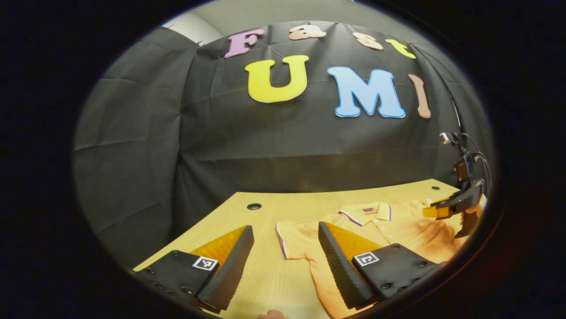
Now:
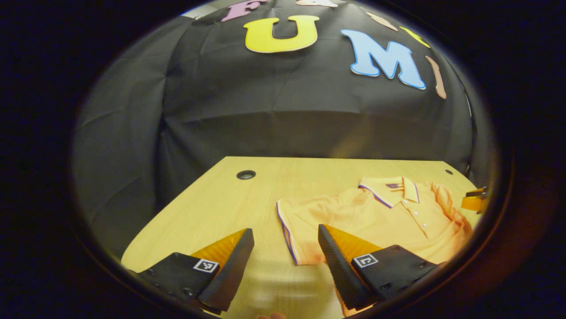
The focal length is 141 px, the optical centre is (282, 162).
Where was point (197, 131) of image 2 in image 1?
[212, 170]
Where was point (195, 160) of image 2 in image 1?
[210, 194]
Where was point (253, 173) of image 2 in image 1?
[259, 205]
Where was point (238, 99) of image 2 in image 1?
[245, 145]
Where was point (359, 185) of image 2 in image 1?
[339, 211]
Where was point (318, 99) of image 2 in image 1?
[309, 145]
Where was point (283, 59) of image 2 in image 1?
[279, 110]
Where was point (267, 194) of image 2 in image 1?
[270, 220]
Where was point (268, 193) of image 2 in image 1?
[270, 220]
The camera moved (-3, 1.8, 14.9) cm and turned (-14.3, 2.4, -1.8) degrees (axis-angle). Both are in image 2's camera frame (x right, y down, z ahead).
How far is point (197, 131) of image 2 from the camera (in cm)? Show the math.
In image 1: (212, 170)
Lens distortion: too large to triangulate
Depth: about 58.7 cm
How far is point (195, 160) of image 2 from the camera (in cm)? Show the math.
In image 1: (210, 194)
Lens distortion: too large to triangulate
Depth: about 65.4 cm
